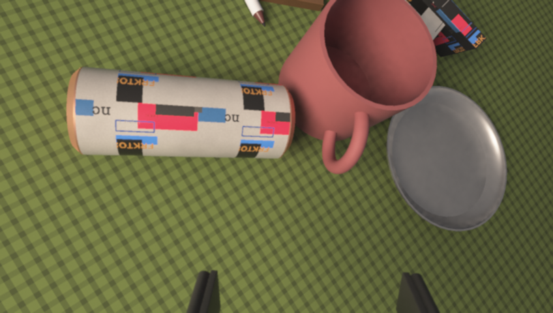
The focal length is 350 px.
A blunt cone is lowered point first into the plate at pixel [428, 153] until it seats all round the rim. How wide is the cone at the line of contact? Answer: 13.0 cm.
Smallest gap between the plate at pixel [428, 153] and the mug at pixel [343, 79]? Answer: 1.5 cm.
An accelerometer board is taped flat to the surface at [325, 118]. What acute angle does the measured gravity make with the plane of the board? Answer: 0°.
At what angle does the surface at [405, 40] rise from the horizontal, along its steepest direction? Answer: 90°.
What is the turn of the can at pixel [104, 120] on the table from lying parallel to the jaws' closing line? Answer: 3°.
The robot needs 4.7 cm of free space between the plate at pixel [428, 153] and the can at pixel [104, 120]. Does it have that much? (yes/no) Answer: Yes.
